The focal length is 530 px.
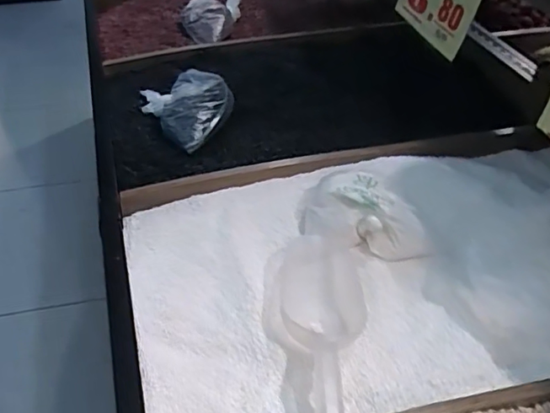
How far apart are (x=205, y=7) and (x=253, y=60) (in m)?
0.279

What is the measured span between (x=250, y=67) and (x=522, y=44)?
697 millimetres

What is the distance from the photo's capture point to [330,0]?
141.6 centimetres

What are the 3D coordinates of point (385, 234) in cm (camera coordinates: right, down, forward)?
(14.4, 3.6, 74.4)

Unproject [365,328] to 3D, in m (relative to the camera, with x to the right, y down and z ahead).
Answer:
(0.105, 0.144, 0.673)

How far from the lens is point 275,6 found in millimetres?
1399

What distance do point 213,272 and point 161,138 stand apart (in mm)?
308

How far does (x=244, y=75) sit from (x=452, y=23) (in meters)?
0.391

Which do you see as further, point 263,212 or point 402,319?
point 263,212

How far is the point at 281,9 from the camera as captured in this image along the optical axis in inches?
54.76

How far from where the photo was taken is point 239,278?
721mm

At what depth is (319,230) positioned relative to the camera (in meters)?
0.754

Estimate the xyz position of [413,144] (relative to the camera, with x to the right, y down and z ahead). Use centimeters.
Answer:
(22.5, -10.4, 91.3)

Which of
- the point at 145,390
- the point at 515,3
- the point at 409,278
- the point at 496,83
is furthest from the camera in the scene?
the point at 515,3

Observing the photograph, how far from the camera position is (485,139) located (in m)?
0.952

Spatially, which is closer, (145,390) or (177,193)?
(145,390)

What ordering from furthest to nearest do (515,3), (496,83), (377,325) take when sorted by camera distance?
1. (515,3)
2. (496,83)
3. (377,325)

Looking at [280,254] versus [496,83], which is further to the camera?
[496,83]

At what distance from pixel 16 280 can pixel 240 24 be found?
1.234 meters

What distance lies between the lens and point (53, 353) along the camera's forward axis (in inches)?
65.61

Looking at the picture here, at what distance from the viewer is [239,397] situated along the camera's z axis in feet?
2.021

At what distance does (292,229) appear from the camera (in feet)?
2.528

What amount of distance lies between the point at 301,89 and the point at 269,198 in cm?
29.3
